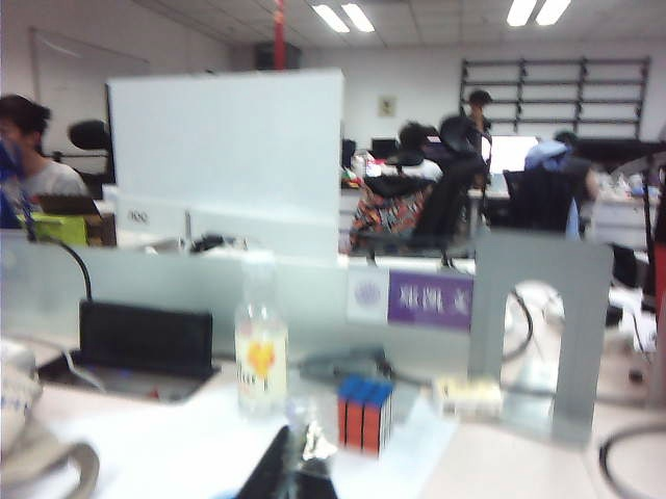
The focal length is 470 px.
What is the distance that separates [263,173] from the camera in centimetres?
84.5

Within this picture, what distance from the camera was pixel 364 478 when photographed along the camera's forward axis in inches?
18.63

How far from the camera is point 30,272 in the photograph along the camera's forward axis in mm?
818

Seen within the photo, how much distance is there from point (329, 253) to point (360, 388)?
321 mm

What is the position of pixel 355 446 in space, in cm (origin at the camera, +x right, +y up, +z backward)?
(1.8, -21.6, -51.6)

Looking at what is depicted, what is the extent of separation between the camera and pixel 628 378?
692 mm

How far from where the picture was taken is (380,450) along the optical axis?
1.675ft

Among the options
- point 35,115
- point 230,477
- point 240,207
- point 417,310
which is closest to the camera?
point 230,477

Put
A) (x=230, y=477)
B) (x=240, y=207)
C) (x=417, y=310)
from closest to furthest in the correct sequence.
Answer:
(x=230, y=477) < (x=417, y=310) < (x=240, y=207)

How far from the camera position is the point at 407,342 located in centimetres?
66.6

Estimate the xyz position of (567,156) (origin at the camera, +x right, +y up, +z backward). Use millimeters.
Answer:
(1441, 577, -2998)

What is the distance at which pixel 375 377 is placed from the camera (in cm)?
63.8

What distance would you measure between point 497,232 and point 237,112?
0.510 meters

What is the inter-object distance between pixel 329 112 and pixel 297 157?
0.095 metres

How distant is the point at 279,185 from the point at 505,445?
536 mm

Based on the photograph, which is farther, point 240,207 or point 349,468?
point 240,207

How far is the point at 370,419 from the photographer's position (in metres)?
0.502

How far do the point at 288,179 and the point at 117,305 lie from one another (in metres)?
0.341

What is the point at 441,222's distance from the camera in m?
1.528

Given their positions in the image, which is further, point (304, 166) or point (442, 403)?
point (304, 166)

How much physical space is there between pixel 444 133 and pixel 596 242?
108.5 cm

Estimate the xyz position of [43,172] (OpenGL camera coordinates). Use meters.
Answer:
(-1.235, 0.317, -1.986)

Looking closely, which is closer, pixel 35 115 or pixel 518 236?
pixel 518 236
